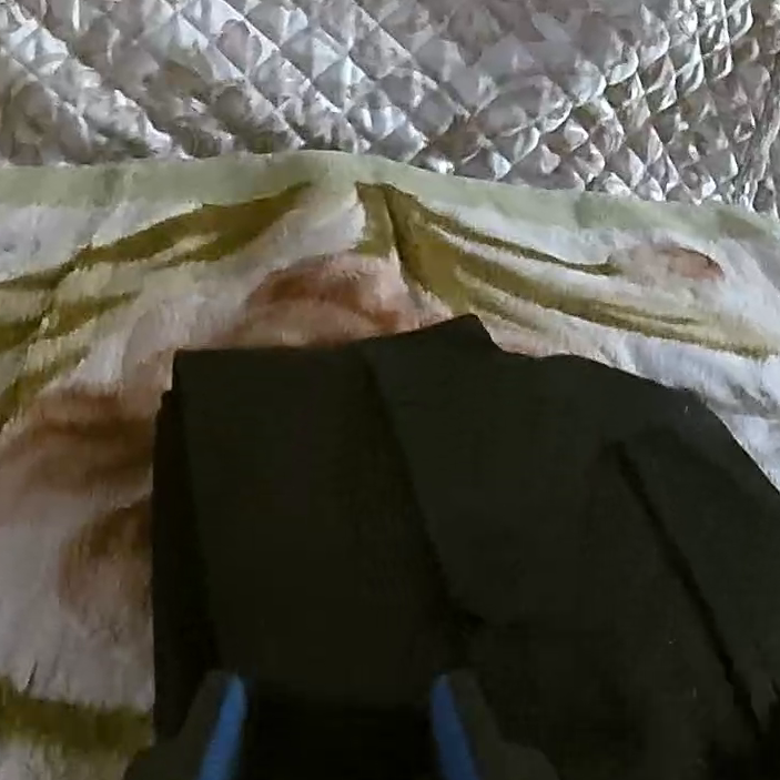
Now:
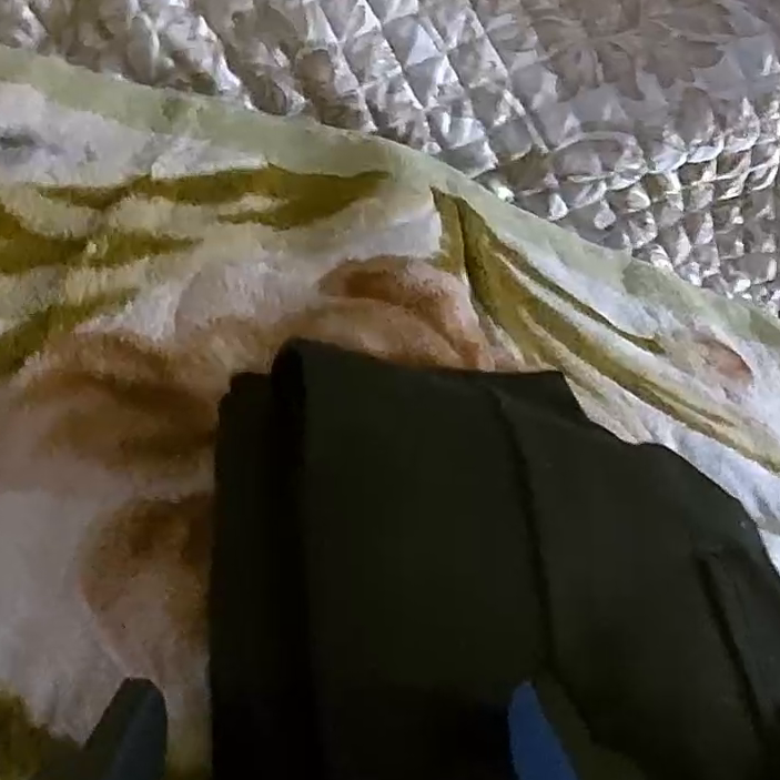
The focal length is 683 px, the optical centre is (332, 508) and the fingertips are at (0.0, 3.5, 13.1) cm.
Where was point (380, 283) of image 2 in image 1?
[298, 284]
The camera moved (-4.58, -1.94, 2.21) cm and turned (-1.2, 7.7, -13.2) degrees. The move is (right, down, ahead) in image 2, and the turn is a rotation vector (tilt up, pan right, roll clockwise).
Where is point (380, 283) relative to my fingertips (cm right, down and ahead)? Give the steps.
Same point in image 1: (298, 284)
Lens distortion: small
Without the rotation = (298, 284) rotated by (1.2, -7.7, 13.2) degrees = (260, 253)
Shift in x = 260 - 380 = -120 px
Pixels from centre = 260 - 332 = -72 px
Depth = (focal length * move right - pixels from centre * move ahead) / shift = (683 * (-4.58) - (-72) * 2.21) / (-120) = (-3128.14 - (-159.12)) / (-120) = -2969.02 / (-120) = 24.7 cm
Right of the camera ≈ 1.8 cm
Down from the camera ≈ -8.5 cm
Offset = (right, down, depth) - fingertips = (1.8, -8.5, 24.7) - (0.0, 3.5, 13.1) = (1.8, -12.0, 11.6) cm
Would closing now pinch that exact spot? no
